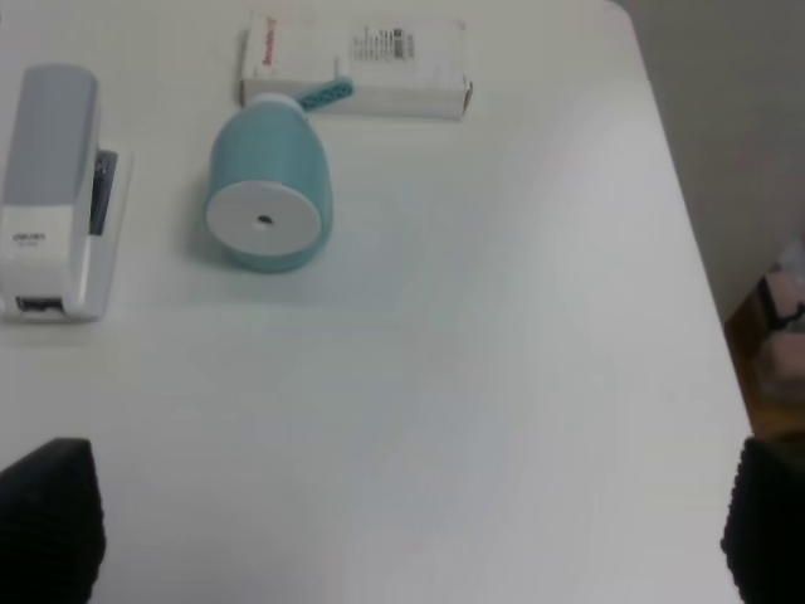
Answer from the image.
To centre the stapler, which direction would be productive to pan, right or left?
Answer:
Left
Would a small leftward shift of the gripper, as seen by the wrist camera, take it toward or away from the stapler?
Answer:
Toward
